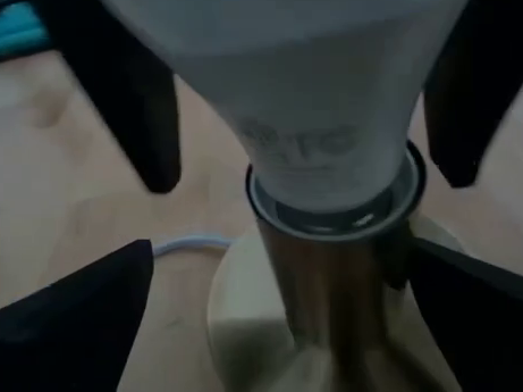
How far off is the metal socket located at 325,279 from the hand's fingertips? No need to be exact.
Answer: ~23 mm
